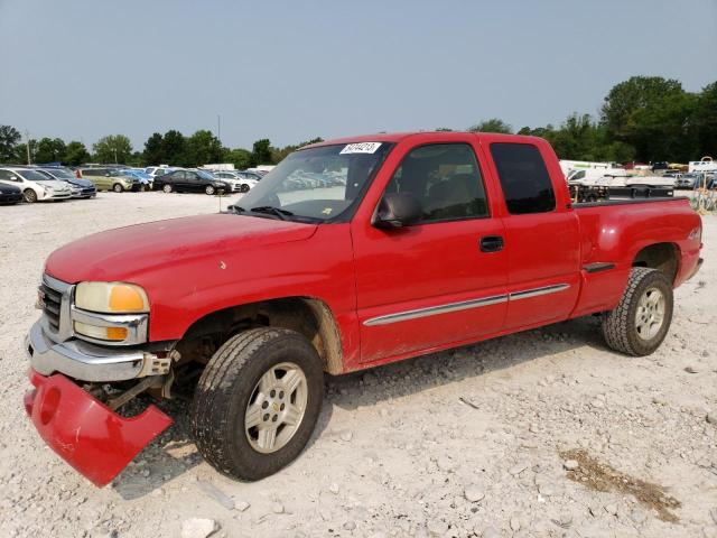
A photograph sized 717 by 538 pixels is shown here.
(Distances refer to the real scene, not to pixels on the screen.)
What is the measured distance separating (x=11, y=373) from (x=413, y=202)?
3462 mm

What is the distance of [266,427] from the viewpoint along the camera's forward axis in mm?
2988

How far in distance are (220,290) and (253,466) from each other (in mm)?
963

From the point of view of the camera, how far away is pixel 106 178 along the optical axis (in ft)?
114

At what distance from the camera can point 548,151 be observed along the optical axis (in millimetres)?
4355

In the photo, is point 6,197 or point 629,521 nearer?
point 629,521

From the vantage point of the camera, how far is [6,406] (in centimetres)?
376

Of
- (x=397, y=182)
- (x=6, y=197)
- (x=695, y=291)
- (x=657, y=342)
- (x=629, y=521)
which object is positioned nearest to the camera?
(x=629, y=521)

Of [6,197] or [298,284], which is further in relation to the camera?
[6,197]

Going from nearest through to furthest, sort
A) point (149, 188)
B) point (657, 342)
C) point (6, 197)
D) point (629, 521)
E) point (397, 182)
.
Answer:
point (629, 521) < point (397, 182) < point (657, 342) < point (6, 197) < point (149, 188)

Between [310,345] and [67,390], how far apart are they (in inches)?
48.6

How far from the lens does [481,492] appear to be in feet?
9.45

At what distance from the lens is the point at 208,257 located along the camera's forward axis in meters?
2.75

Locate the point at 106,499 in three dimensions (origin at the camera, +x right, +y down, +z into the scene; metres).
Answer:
(-1.29, 1.18, 2.81)

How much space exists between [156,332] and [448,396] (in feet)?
7.40

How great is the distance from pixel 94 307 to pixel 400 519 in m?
1.79

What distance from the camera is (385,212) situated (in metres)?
3.21

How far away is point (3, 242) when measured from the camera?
446 inches

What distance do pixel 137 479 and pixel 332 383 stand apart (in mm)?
1613

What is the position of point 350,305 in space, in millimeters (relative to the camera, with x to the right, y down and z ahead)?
(-49, 211, 3178)

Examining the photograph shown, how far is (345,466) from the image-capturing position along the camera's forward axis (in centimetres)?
313

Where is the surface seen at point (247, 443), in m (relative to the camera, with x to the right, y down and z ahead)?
(-0.58, 0.91, 2.86)

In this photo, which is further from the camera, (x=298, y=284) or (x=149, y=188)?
(x=149, y=188)
